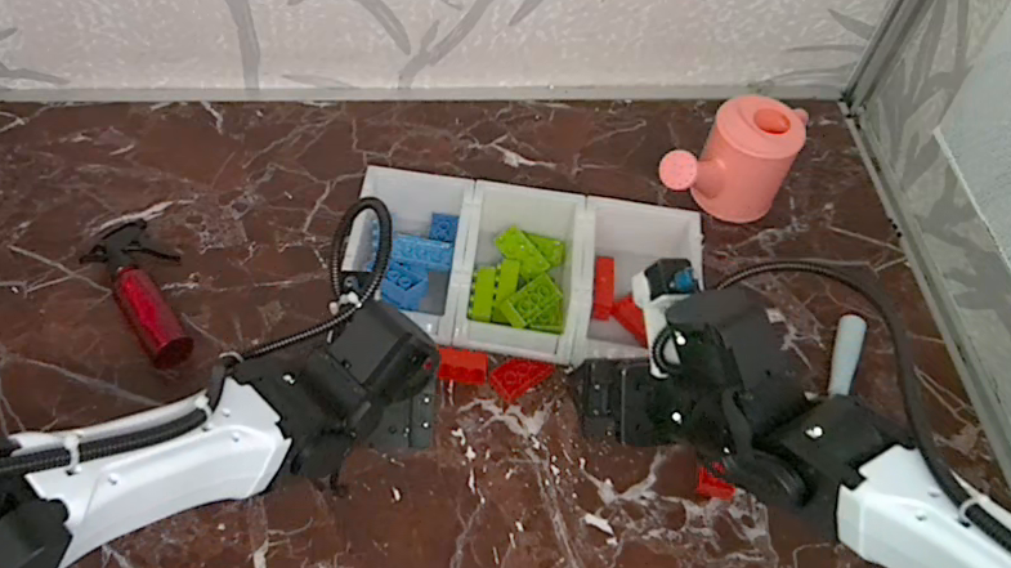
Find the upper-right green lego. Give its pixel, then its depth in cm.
(515, 244), 105.8 cm
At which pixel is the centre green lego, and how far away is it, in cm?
(540, 304), 98.2 cm
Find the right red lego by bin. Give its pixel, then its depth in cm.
(511, 380), 95.3 cm
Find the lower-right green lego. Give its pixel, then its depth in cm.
(509, 309), 96.8 cm
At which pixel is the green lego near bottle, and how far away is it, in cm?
(484, 281), 101.3 cm
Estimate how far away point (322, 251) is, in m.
1.082
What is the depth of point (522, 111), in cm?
122.0
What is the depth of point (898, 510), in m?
0.539
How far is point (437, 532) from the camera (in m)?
0.878
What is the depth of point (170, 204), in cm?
112.8
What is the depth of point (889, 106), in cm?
122.6
